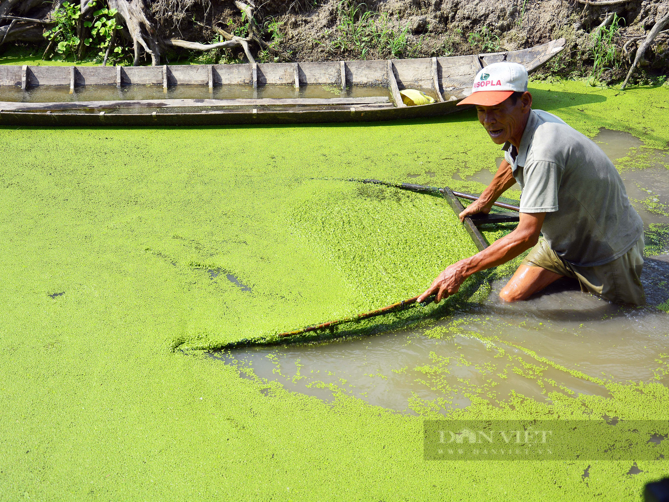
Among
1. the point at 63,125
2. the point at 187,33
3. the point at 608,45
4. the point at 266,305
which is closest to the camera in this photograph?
the point at 266,305

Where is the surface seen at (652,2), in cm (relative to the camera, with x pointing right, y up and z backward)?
(365, 286, -545)

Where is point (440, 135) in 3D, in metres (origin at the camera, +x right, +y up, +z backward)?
(0.91, 1.00, -4.11)

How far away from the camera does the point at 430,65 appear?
5.24 m

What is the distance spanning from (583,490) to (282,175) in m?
2.64

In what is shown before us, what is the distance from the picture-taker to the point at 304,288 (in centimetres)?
235

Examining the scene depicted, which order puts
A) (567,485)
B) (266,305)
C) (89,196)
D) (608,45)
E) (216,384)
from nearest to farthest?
(567,485), (216,384), (266,305), (89,196), (608,45)

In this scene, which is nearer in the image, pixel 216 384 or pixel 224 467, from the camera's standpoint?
pixel 224 467

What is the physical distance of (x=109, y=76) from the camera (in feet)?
17.5

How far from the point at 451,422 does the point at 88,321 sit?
1.61 metres

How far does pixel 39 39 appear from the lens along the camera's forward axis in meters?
6.71

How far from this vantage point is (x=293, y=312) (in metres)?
2.20

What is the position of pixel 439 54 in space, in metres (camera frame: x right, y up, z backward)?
(1.32, 2.48, -6.02)

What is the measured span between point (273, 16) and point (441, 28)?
224cm

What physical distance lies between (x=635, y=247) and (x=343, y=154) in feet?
7.45

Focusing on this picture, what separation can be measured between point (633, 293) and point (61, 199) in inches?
131

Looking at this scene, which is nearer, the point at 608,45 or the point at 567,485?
the point at 567,485

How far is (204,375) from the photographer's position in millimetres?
1897

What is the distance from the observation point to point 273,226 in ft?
9.40

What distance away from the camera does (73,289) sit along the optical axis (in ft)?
7.70

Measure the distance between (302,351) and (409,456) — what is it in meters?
0.64

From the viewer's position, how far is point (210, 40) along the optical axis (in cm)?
655
